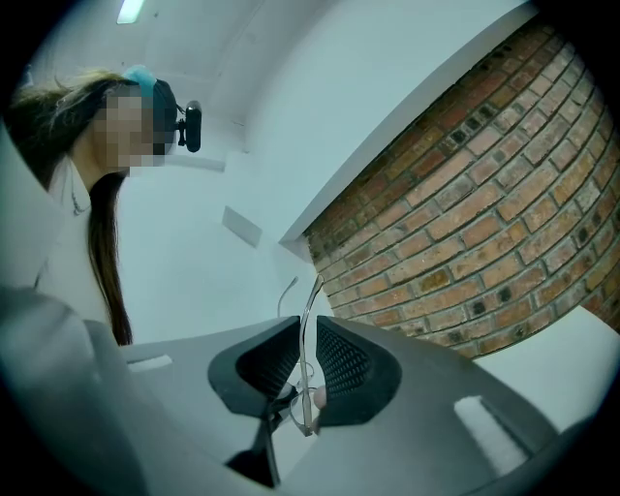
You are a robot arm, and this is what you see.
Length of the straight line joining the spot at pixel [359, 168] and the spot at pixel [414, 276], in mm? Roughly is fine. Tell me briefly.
382 mm
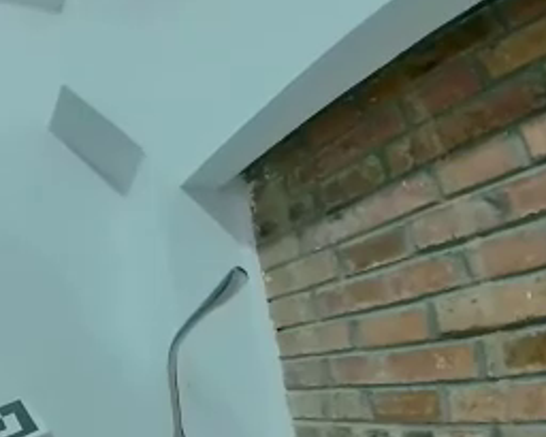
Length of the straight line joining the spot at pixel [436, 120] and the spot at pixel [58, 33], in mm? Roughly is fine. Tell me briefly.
917 mm
